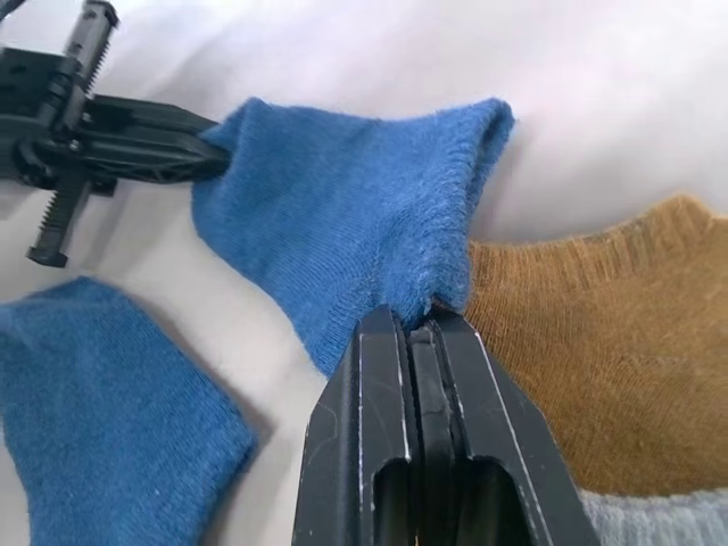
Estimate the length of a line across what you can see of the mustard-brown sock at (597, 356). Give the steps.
Real size ≈ 6.3 cm
Edge pixels: (597, 234), (597, 491)
Apparent size = 491 − 234 = 257 px
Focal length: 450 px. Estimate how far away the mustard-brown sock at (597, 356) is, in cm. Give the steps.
Distance from the camera = focal length × real size / apparent size = 450 × 6.3 / 257 = 11.0 cm
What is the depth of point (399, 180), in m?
0.132
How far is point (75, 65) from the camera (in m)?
0.187
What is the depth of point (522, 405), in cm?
6.3
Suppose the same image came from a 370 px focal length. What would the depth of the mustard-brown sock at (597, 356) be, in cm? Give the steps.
Distance from the camera = focal length × real size / apparent size = 370 × 6.3 / 257 = 9.1 cm
